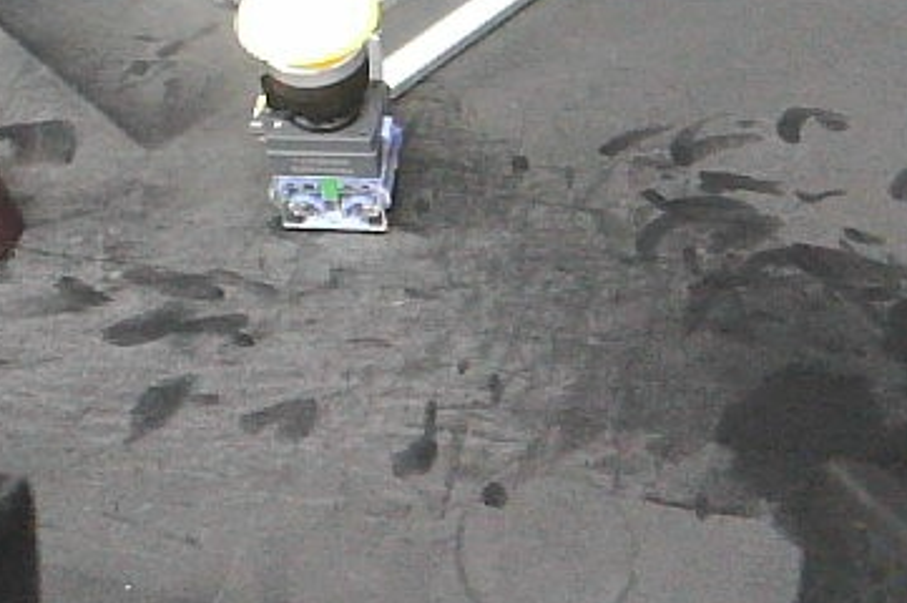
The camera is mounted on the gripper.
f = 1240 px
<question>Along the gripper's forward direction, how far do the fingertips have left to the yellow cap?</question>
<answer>23.1 centimetres.</answer>
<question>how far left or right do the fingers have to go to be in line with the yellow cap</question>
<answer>Left: 2.9 centimetres.</answer>
